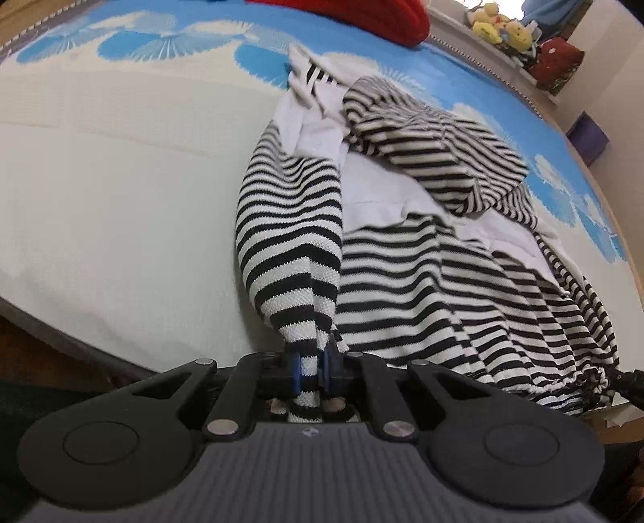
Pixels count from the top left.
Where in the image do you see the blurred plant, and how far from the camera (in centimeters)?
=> I can't tell, because I don't see any blurred plant.
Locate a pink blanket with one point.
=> No pink blanket in view, so I can't say.
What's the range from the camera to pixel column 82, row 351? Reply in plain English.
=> Close to 16.4 cm.
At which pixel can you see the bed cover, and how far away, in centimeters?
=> column 120, row 193, 23.4 cm
